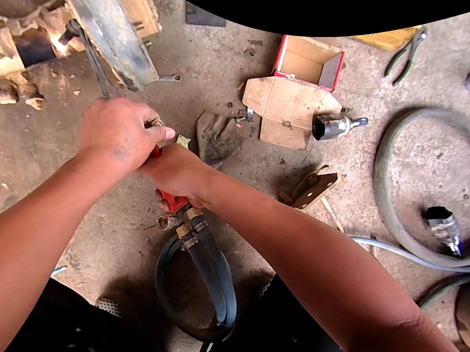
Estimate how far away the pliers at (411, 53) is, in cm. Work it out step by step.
Opposite edges: (427, 30), (392, 83)
True span across the line of sight ≈ 21.8 cm
Span in pixels = √((427 − 392)² + (83 − 30)²) = 64 px
Focal length ≈ 210 px
Depth = focal length × true span / span in pixels = 210 × 21.8 / 64 = 71.5 cm
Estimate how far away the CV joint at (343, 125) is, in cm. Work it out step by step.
Opposite edges: (312, 128), (368, 122)
True span across the line of sight ≈ 17.5 cm
Span in pixels = √((368 − 312)² + (128 − 122)²) = 56 px
Depth = focal length × true span / span in pixels = 210 × 17.5 / 56 = 65.6 cm
